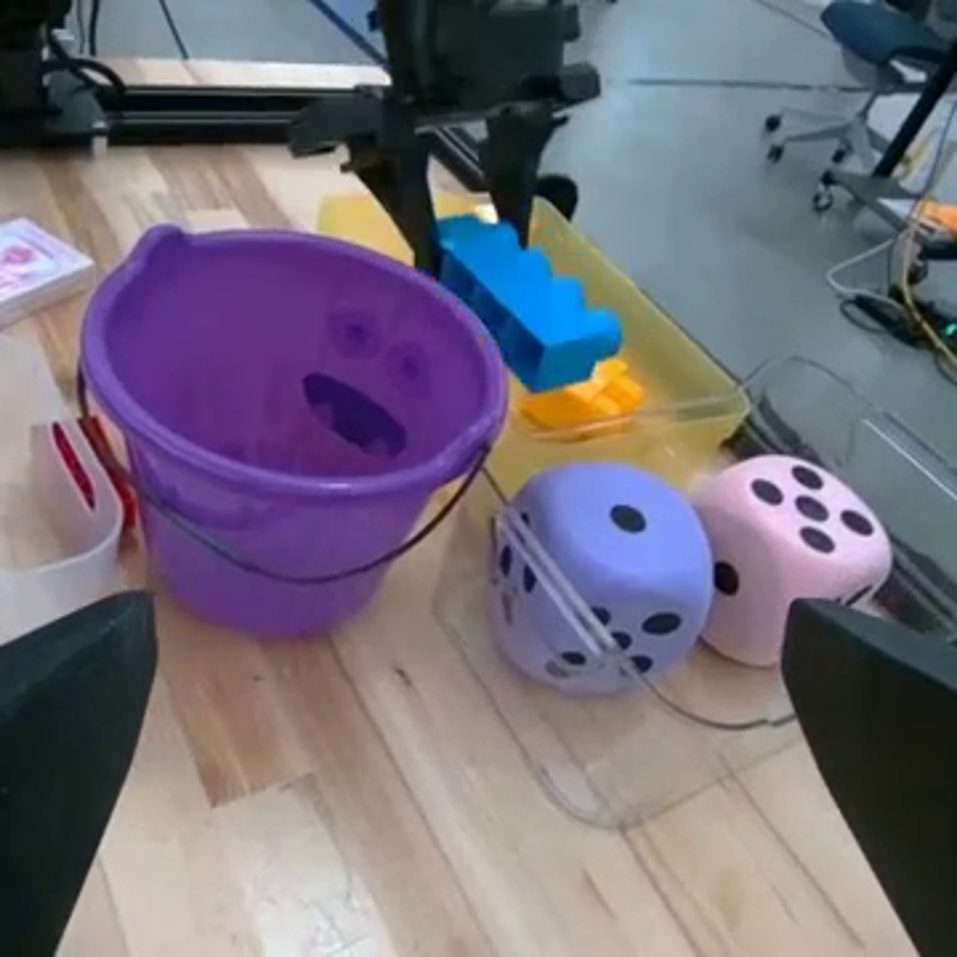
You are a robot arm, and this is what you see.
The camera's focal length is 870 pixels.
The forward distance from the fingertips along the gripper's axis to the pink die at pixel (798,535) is 10.9 inches.
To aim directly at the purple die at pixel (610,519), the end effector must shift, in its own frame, down.
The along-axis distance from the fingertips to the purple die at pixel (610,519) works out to 10.1 inches.
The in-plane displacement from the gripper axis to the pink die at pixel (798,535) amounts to 7.1 inches right and 4.3 inches down.
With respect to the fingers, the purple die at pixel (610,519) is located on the right.
